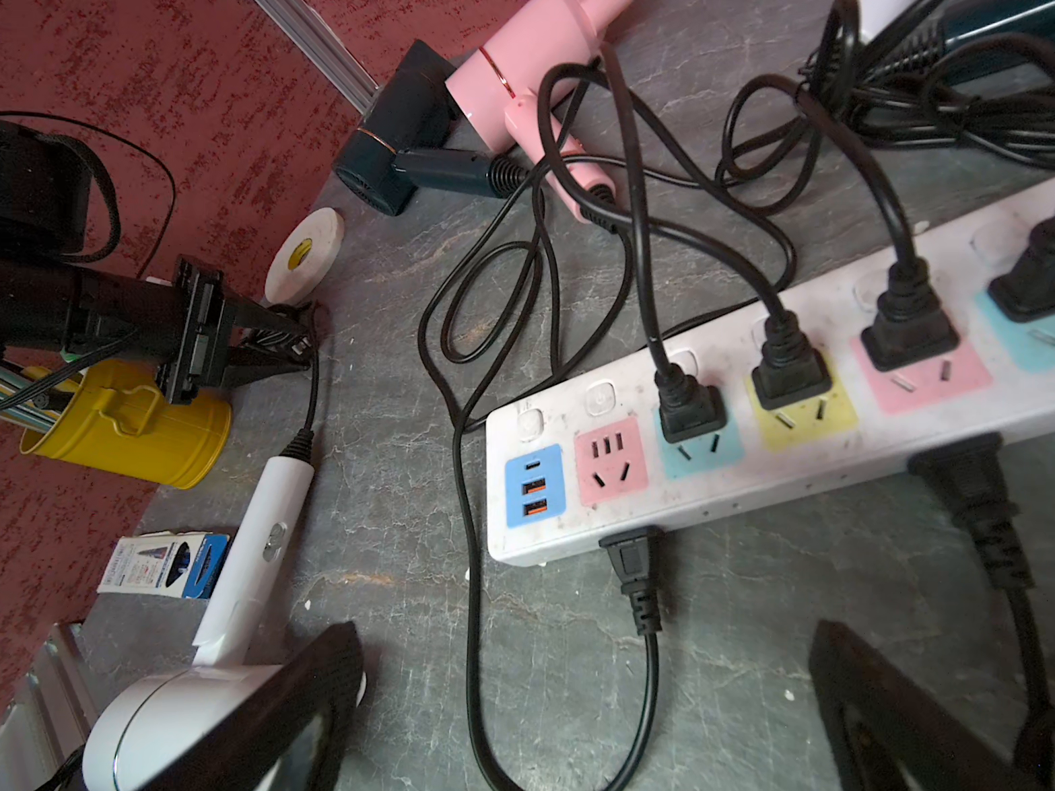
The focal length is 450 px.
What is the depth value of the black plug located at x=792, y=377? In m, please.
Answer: Maybe 0.17 meters.
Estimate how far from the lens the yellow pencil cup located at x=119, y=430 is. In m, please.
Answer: Approximately 0.39 meters.
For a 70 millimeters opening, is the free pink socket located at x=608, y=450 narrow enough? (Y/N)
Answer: Y
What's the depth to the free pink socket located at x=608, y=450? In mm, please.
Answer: The free pink socket located at x=608, y=450 sits about 214 millimeters away.
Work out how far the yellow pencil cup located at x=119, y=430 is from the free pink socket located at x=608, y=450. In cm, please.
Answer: approx 45 centimeters
